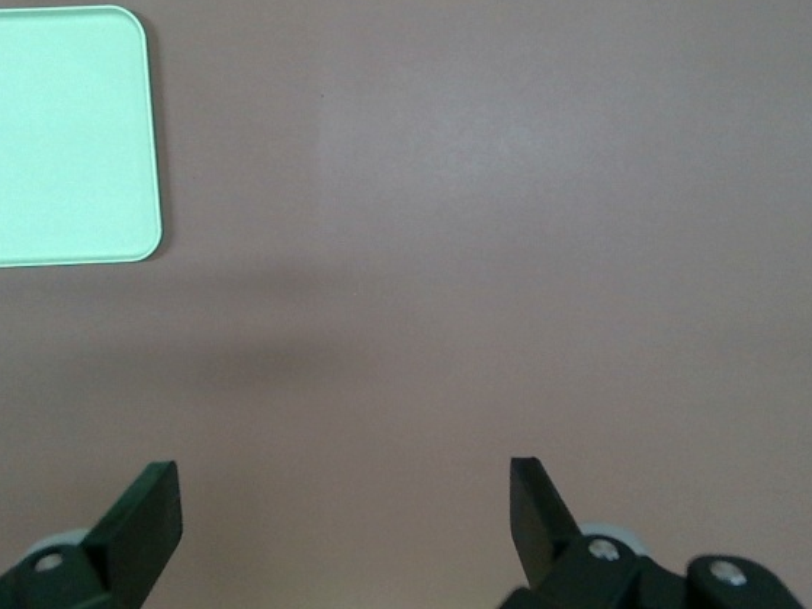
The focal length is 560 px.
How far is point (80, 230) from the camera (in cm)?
60.6
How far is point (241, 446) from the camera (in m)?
0.64
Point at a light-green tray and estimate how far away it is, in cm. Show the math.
Pixel: (35, 154)
Edge pixels: (29, 10), (38, 264)
Apparent span = √((38 − 29)² + (264 − 10)²) = 254 px
Actual span ≈ 26.6 cm
Depth = focal length × actual span / apparent span = 560 × 26.6 / 254 = 58.6 cm
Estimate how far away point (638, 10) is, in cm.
58.6
